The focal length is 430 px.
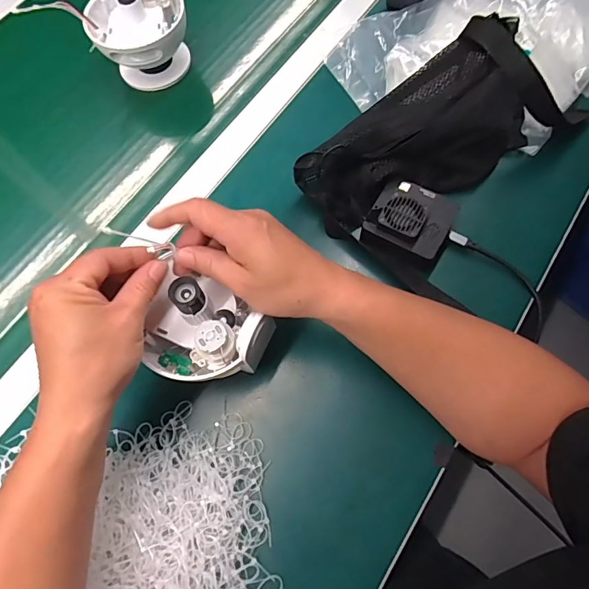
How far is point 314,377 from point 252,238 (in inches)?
6.53

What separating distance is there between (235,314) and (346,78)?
33.0 cm

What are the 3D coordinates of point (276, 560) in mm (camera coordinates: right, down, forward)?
(-15, 217, 360)

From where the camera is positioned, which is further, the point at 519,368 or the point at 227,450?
the point at 227,450

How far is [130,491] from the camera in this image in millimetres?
355

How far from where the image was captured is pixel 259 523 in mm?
366

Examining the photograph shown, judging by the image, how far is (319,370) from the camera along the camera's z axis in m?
0.407

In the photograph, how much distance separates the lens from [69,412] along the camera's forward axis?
0.877ft

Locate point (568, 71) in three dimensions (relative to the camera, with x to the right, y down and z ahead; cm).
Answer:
(30.2, -24.7, 46.4)

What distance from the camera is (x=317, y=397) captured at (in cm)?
40.3

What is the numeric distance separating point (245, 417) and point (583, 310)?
1022 mm

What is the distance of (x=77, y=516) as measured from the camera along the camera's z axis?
0.276 m

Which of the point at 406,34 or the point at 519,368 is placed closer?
the point at 519,368

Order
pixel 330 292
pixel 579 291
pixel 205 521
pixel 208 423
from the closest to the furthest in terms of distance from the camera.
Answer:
pixel 330 292 → pixel 205 521 → pixel 208 423 → pixel 579 291

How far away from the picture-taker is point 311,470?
0.385 meters

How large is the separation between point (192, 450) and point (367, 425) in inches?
6.19

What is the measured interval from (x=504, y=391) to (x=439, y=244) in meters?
0.154

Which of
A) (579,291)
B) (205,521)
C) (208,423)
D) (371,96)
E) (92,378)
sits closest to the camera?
(92,378)

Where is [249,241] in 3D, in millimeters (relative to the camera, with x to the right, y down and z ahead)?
(-32, -38, 299)

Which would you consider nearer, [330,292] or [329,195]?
[330,292]

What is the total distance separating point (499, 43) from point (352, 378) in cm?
34.9

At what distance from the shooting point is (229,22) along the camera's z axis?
0.573 m

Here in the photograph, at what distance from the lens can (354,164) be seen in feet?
1.375
